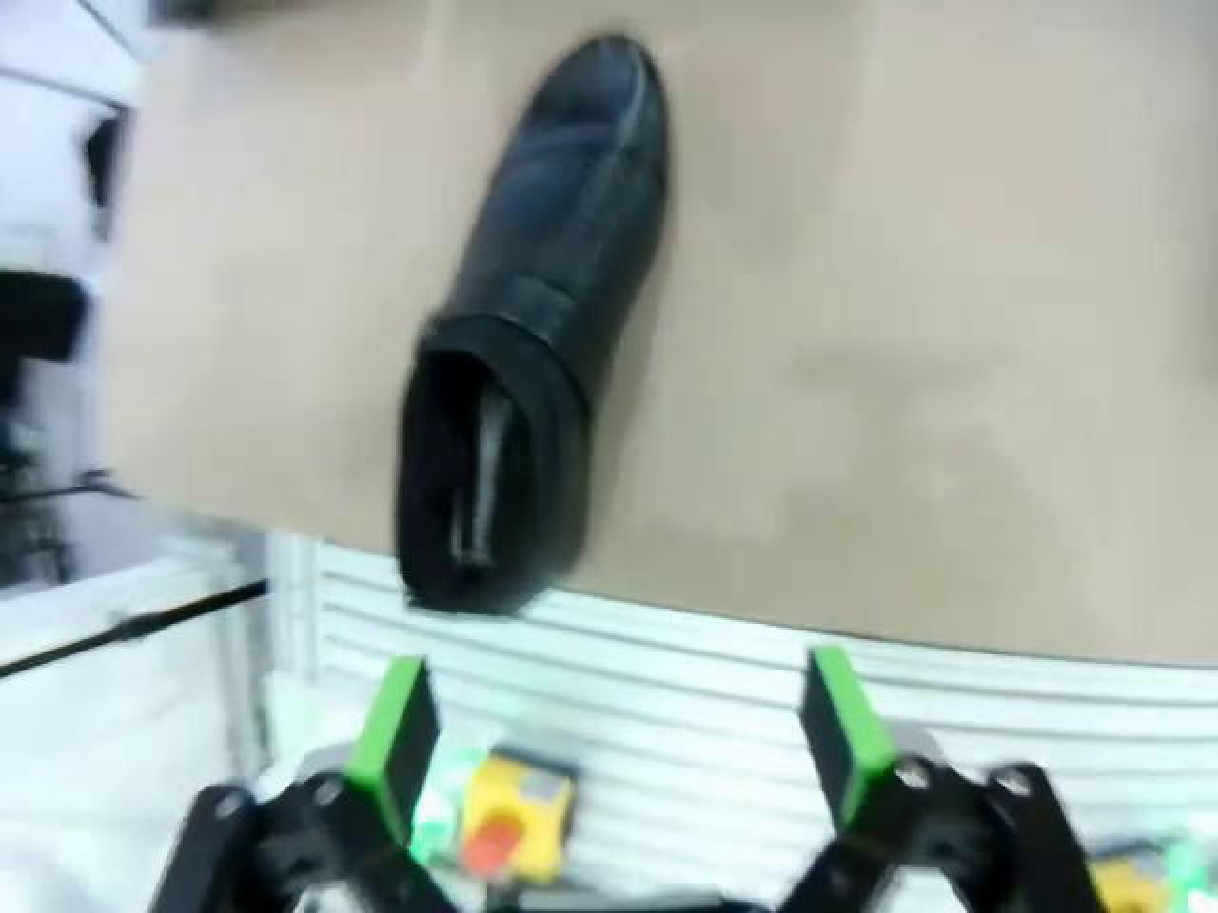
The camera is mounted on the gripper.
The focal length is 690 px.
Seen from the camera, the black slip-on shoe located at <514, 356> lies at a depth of 23.8 centimetres.
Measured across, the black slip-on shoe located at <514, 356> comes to 6.9 centimetres.
